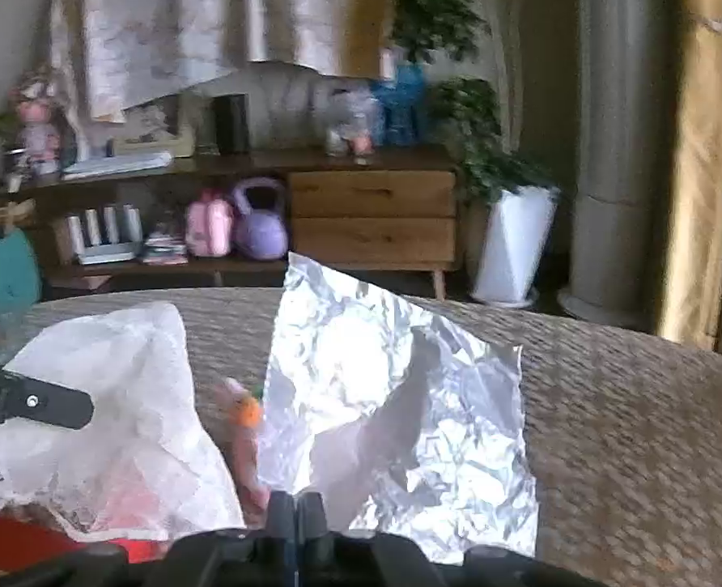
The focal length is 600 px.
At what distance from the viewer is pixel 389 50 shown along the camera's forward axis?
5.942 ft

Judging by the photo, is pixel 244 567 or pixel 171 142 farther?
pixel 171 142

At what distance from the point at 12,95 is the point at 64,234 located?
2.121ft

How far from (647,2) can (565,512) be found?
1.58m

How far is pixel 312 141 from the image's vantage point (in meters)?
2.10

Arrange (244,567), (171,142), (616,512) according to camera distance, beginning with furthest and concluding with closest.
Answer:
(171,142)
(616,512)
(244,567)

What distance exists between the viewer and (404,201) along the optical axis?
183.9cm

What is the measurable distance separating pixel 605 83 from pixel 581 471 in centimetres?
147.0

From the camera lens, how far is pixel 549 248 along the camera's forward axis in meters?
2.04

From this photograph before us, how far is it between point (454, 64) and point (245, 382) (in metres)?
1.57

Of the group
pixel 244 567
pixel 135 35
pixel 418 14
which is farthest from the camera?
pixel 135 35

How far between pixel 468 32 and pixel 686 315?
105.9 cm

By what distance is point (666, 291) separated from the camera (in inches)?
62.28

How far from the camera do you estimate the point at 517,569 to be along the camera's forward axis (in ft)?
0.27

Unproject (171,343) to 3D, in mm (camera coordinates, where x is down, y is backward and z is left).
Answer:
(24, -290, 94)

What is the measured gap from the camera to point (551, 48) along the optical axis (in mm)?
1776

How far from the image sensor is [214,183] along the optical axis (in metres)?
2.01

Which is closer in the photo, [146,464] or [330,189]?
[146,464]

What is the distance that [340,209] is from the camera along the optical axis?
185.9cm

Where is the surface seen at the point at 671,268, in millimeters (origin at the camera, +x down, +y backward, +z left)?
(-92, -1561, -887)

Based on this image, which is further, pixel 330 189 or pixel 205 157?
pixel 205 157

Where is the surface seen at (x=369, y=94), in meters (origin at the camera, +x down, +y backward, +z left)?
(-0.631, -1.841, -0.036)

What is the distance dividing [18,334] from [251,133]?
159.3 centimetres
